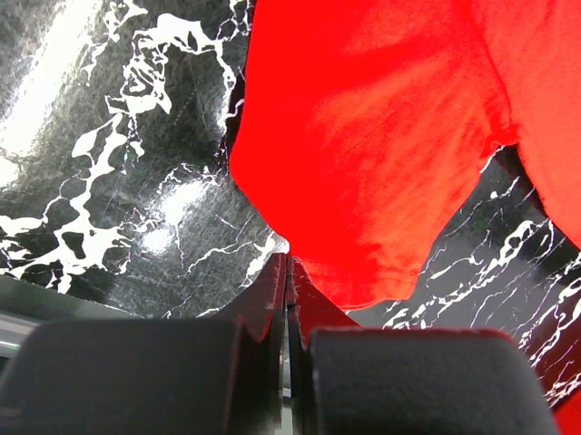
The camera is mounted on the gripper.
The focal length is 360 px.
Query: Of the surface at 556,257 and the surface at 214,141, which one is farther from the camera?
Result: The surface at 556,257 is the farther one.
Query: dist the surface at 556,257 to the surface at 281,124?
Result: It's about 301 mm.
Query: What's the straight distance from the surface at 477,103 over to the surface at 214,141?
Result: Roughly 165 mm.
